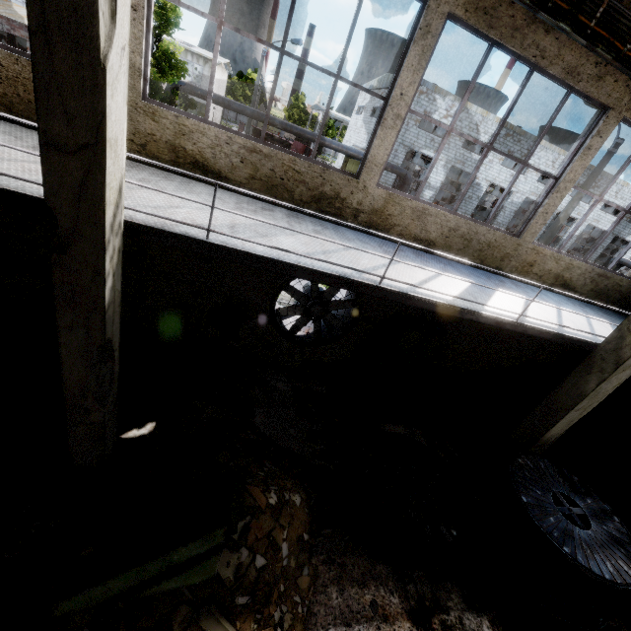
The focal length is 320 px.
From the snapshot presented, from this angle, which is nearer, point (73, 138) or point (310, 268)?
point (73, 138)

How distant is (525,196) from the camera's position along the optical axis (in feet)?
101

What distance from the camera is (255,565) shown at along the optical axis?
4.34m

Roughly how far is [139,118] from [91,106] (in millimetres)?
3139

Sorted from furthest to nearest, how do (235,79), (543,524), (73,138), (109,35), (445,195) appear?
(235,79)
(445,195)
(543,524)
(73,138)
(109,35)

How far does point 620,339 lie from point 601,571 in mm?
3500

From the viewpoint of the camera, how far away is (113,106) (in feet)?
8.36

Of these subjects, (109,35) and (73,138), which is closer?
(109,35)

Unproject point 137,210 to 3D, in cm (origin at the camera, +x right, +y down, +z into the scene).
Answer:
(-192, -114, 341)

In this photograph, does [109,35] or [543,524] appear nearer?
[109,35]

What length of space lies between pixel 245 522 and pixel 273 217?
4700 millimetres

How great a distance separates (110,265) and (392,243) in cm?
522

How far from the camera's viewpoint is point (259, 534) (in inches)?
177

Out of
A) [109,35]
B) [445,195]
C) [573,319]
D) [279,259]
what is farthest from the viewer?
[445,195]

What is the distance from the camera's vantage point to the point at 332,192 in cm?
600

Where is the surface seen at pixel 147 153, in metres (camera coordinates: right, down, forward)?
(-2.79, -2.69, 5.23)

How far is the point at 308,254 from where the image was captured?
4418mm

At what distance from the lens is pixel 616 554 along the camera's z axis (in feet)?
15.9

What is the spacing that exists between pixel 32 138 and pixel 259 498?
6.25 metres

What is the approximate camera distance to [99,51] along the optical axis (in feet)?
7.36

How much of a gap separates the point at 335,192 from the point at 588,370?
5.61m

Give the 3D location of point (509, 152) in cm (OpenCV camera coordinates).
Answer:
(1732, -1459, 2820)

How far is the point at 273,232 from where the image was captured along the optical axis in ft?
15.5
